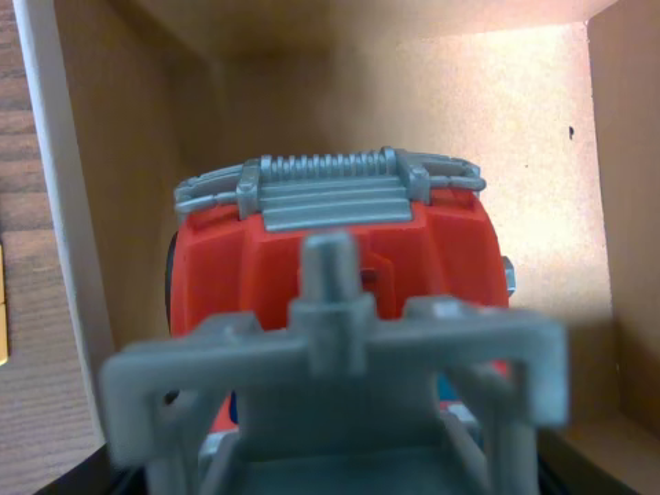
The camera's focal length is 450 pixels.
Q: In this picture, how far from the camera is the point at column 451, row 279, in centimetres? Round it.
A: I'd say 9 centimetres.
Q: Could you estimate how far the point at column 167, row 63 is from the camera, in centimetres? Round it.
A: Roughly 18 centimetres.
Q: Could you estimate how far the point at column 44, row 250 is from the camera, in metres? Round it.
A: Roughly 0.18 metres from the viewpoint.
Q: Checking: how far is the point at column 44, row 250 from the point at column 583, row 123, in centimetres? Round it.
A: My estimate is 24 centimetres.
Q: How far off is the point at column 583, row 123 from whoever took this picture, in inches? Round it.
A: Estimated at 8 inches.
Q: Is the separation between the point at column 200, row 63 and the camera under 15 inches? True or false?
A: true
